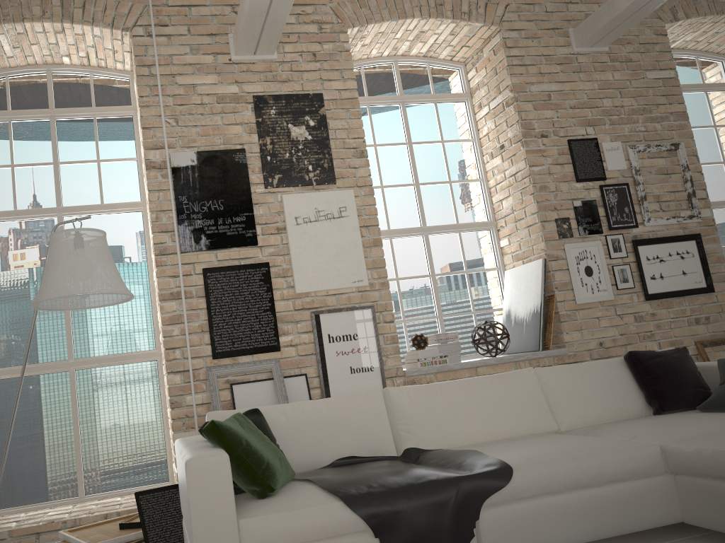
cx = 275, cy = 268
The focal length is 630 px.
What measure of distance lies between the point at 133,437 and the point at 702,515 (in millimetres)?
3799

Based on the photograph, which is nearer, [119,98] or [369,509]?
[369,509]

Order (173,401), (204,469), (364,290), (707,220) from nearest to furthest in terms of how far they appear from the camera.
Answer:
(204,469) < (173,401) < (364,290) < (707,220)

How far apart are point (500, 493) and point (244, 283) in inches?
99.9

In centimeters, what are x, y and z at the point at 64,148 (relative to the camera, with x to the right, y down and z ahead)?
(-180, -103, 538)

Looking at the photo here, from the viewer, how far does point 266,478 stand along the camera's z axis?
2613 mm

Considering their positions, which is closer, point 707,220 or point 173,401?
point 173,401

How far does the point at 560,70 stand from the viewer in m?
5.68

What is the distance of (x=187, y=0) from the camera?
16.7ft

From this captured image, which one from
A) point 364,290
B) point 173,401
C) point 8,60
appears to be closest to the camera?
point 173,401

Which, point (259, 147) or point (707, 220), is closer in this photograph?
point (259, 147)

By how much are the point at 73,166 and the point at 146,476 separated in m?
2.64

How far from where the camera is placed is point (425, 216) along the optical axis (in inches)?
233

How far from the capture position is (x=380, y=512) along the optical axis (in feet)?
8.19

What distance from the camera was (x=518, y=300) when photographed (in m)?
5.54

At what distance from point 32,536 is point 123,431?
1.07 m

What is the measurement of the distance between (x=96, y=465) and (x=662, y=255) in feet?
16.7

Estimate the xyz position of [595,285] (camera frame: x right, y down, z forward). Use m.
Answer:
(2.69, 0.15, 5.32)

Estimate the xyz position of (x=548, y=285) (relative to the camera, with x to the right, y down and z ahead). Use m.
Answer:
(2.30, 0.15, 5.31)

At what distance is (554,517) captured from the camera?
2.64 m

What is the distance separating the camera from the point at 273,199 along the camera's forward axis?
4919 millimetres

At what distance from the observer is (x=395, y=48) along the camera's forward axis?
598 centimetres

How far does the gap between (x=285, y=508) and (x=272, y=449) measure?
0.39 metres
